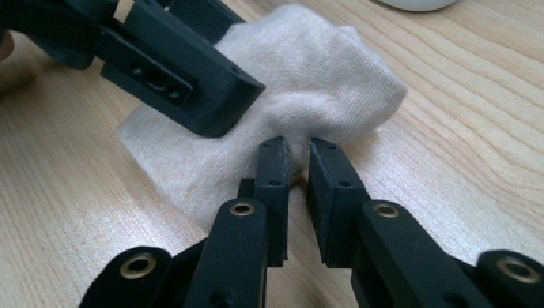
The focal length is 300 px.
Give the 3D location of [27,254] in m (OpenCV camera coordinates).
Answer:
(-0.090, 0.037, 0.108)

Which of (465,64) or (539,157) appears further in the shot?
(465,64)

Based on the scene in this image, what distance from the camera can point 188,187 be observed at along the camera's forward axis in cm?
9.3

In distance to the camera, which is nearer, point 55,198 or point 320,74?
point 320,74

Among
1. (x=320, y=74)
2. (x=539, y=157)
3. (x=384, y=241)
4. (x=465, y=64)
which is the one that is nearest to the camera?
(x=384, y=241)

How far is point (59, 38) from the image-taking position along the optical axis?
0.205 ft

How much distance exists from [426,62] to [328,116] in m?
0.077

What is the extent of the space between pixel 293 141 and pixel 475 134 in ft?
0.251

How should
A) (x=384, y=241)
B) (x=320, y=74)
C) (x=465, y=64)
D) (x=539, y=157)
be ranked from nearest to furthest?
(x=384, y=241)
(x=320, y=74)
(x=539, y=157)
(x=465, y=64)

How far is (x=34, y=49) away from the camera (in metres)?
0.156

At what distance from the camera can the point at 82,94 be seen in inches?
5.49

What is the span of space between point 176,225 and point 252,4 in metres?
0.120

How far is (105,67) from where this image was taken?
0.248 ft

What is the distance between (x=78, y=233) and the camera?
0.362 feet

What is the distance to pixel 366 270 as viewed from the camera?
0.216ft

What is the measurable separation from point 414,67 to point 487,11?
0.169ft

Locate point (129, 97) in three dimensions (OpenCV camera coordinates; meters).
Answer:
(-0.066, -0.026, 0.136)

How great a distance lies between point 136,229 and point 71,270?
0.084ft

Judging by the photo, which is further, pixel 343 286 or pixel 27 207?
pixel 27 207

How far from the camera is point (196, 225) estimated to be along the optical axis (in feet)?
0.333

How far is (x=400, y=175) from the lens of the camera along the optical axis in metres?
0.110

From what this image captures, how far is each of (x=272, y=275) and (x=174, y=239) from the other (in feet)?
0.121

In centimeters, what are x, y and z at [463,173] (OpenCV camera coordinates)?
(7.0, 0.7, 10.8)
